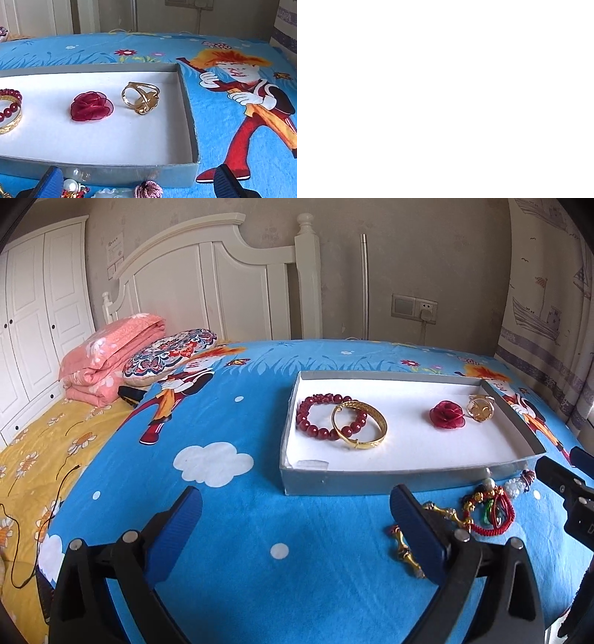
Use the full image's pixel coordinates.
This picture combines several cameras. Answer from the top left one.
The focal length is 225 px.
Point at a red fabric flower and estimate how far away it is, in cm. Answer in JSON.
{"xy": [91, 106], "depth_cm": 23.5}
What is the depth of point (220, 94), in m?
0.289
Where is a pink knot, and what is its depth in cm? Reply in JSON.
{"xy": [148, 196], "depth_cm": 15.5}
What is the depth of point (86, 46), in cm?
44.5
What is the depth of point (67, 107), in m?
0.265
